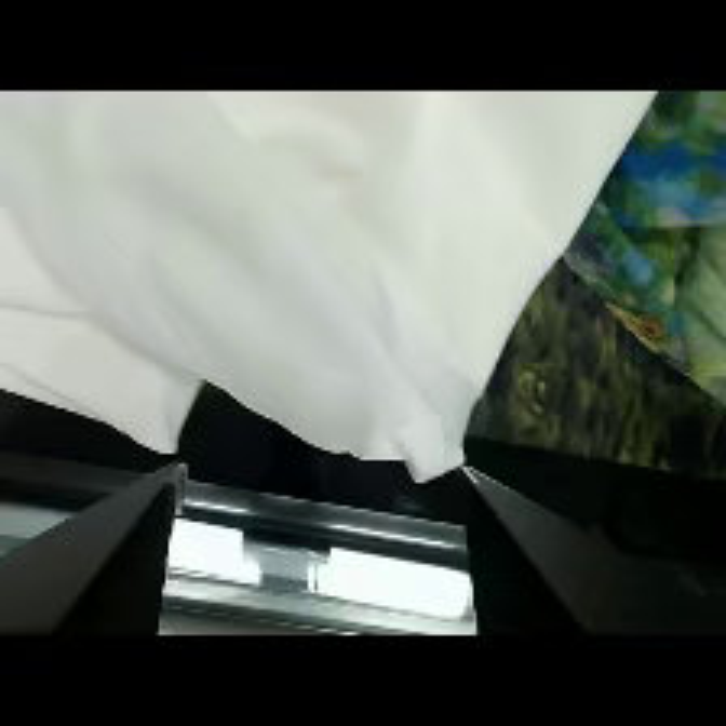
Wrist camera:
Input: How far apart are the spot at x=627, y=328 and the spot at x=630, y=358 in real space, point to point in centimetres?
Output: 1.4cm
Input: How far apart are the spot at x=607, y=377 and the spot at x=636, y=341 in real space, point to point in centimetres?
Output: 2.0cm
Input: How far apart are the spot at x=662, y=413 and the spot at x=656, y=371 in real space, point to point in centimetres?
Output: 2.1cm
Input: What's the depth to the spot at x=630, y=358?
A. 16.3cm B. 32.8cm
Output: B.
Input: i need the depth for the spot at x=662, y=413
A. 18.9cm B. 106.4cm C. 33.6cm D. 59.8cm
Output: C.
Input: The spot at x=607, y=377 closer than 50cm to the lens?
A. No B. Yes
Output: B.
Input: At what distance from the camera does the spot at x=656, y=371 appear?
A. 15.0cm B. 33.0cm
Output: B.
